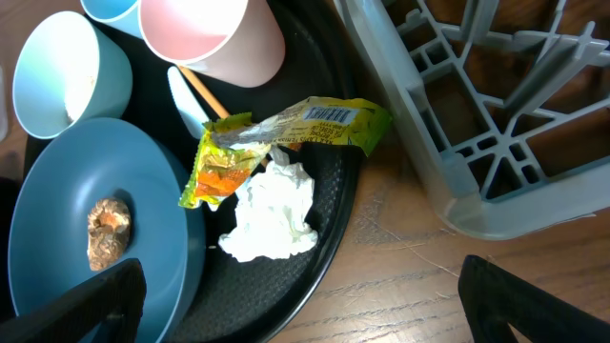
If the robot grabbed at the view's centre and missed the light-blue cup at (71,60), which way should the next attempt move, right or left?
left
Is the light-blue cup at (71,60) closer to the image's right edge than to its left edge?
no
